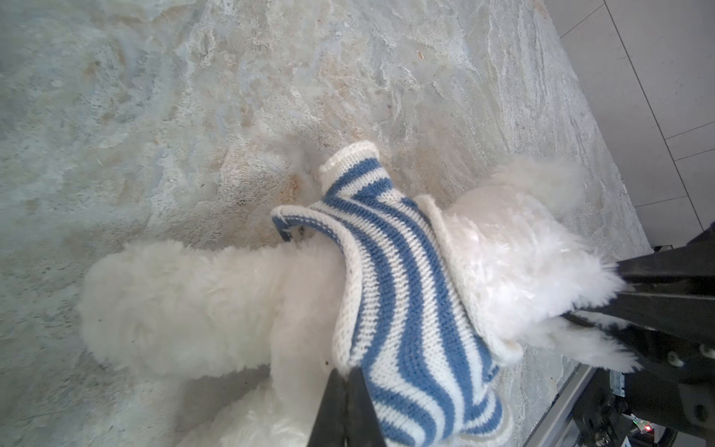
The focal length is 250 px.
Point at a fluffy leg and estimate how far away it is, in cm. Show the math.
Position in the image: (587, 345)
Edge pixels: (577, 360), (588, 328)
Apparent span = √((588 - 577)² + (360 - 328)²) = 34 px
Actual span ≈ 2.1 cm
Depth = focal length · actual span / apparent span = 250 · 2.1 / 34 = 15.4 cm
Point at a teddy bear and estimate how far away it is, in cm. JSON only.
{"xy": [410, 291], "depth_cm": 10.4}
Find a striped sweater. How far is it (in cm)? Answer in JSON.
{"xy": [406, 334], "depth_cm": 10.0}
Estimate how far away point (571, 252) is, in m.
0.132
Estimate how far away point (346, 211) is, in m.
0.124
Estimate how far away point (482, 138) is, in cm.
31.2
